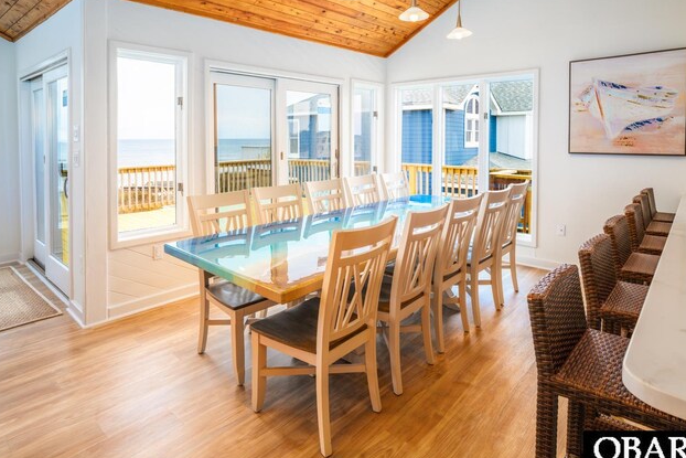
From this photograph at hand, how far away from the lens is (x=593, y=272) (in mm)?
1816

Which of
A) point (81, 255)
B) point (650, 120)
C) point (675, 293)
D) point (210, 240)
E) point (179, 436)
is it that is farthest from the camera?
point (650, 120)

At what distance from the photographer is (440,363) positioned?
116 inches

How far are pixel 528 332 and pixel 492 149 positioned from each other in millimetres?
2837

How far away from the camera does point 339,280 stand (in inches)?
82.1

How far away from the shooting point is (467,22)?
214 inches

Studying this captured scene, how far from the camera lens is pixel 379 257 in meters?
2.29

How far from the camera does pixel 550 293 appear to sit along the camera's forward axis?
1.39 metres

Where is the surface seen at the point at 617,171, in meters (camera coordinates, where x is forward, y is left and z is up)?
(4.58, -2.64, 0.55)

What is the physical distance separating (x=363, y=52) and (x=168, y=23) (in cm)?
266

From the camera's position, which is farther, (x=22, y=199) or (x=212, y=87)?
(x=22, y=199)

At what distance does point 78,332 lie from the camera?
3461 millimetres

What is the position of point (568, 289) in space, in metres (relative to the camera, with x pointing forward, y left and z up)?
(1.52, -0.72, -0.19)

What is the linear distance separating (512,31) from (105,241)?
4.52m

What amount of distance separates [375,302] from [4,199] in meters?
4.79

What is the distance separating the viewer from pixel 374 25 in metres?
5.39

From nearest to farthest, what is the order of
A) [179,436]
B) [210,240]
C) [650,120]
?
1. [179,436]
2. [210,240]
3. [650,120]

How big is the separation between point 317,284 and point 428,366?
45.7 inches

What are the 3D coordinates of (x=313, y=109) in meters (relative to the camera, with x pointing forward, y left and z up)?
(5.50, 0.34, 1.38)

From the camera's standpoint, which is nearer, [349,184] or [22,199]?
[349,184]

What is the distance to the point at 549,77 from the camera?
4.91 m

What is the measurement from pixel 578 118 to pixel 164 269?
4.19 meters
